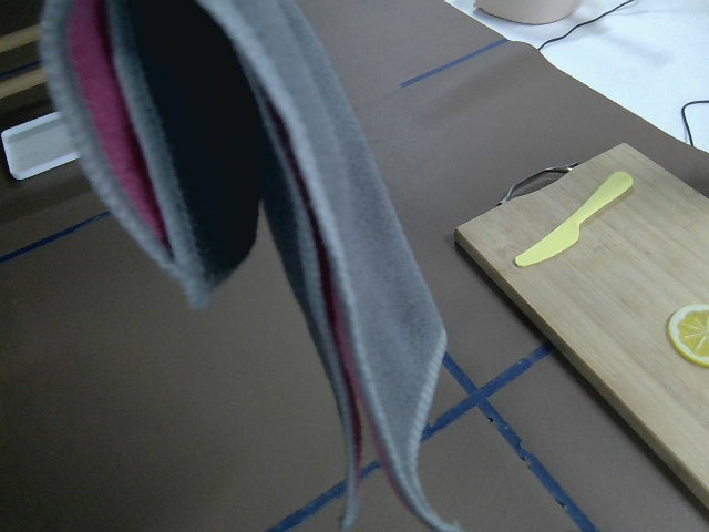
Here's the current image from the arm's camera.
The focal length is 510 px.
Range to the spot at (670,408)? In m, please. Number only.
0.394
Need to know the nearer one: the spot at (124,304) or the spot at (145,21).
spot at (145,21)
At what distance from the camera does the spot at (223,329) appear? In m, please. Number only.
0.480
